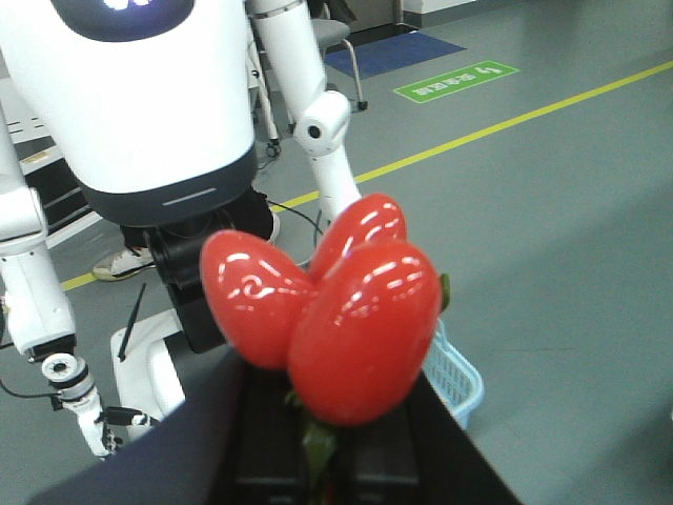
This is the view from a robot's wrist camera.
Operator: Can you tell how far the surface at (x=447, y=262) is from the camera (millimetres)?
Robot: Depth: 1859 millimetres.
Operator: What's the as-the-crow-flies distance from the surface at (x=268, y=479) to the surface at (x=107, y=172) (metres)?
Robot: 0.686 metres or so.
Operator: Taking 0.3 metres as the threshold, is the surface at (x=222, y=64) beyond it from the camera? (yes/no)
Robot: yes
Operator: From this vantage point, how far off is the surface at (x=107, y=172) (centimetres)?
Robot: It's about 69.6 centimetres away.
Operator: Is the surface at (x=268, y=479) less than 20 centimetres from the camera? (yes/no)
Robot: yes
